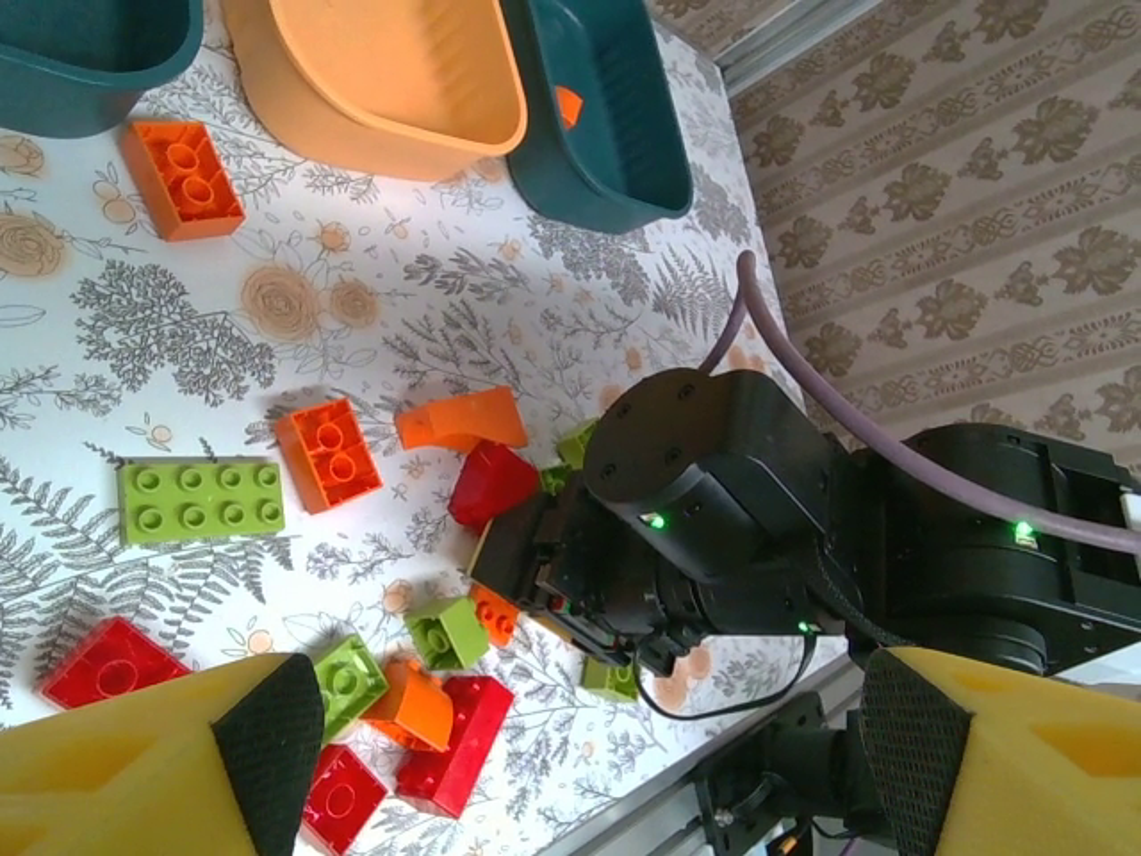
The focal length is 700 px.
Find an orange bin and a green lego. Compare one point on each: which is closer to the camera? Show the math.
Orange bin: at (405, 90), depth: about 44.7 cm
Green lego: at (188, 500), depth: about 28.7 cm
Comparison: 28.7 < 44.7
Answer: green lego
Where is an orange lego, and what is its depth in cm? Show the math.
Position in the image: (172, 159)
Edge pixels: (143, 196), (217, 162)
Span in pixels = sqrt((217 - 143)^2 + (196 - 162)^2) = 81 px
True span: about 3.6 cm
Distance from the camera = focal length * true span / span in pixels = 700 * 3.6 / 81 = 31.1 cm
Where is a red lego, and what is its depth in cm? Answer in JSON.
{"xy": [434, 780], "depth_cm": 31.8}
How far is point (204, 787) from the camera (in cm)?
6.7
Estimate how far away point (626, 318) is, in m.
0.57
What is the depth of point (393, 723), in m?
0.31
